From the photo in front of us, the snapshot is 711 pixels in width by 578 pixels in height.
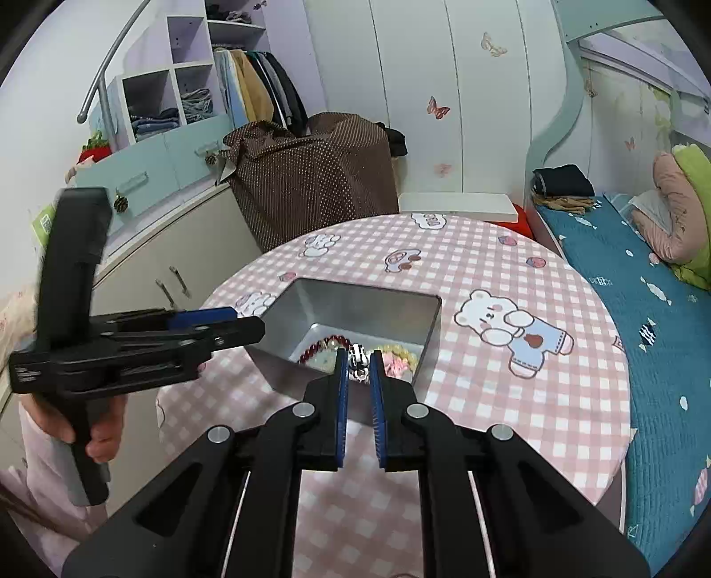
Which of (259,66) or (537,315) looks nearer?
(537,315)

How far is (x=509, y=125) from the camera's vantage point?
1.084 m

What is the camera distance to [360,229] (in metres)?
0.488

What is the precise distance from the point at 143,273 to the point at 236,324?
730mm

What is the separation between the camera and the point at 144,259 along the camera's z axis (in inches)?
25.02

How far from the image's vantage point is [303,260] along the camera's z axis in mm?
438

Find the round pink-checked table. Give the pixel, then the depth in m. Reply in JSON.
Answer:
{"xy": [510, 400], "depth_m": 0.190}

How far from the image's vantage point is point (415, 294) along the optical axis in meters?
0.221

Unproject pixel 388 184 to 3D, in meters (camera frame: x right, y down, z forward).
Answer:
(0.145, -0.456, 1.134)

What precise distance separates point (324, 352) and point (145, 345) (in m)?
0.188

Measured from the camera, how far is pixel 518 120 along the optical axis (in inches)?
41.16

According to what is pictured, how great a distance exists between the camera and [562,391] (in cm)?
17.8

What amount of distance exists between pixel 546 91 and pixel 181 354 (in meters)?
1.685

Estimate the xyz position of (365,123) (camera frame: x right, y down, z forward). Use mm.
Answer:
(43, -700, 1012)

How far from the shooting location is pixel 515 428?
0.169 meters

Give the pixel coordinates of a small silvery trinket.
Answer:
[358, 366]

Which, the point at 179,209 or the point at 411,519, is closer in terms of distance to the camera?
the point at 411,519

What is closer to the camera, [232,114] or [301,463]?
[301,463]

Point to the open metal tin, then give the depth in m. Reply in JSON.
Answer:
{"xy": [338, 307], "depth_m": 0.272}

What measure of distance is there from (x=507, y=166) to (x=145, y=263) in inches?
66.32
